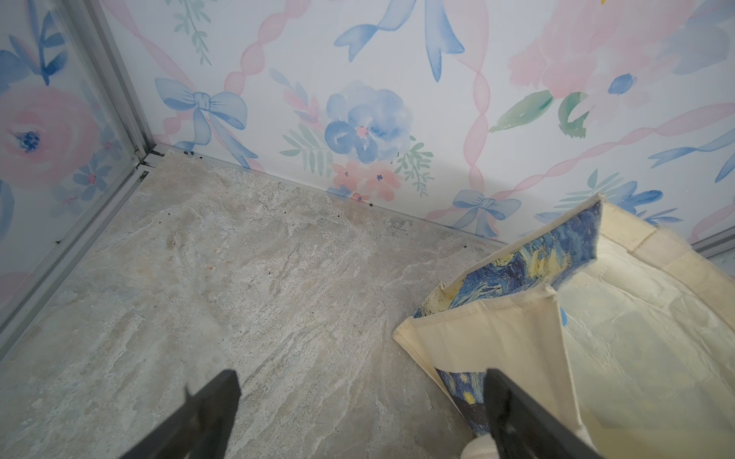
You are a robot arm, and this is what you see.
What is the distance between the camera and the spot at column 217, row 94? 16.5 in.
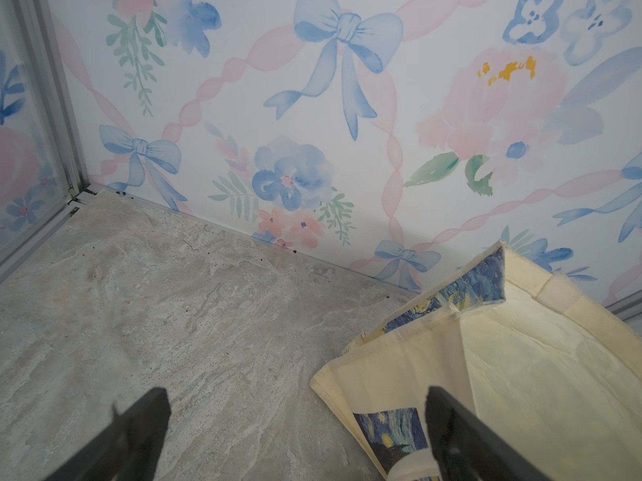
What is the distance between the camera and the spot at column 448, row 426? 3.3 in.
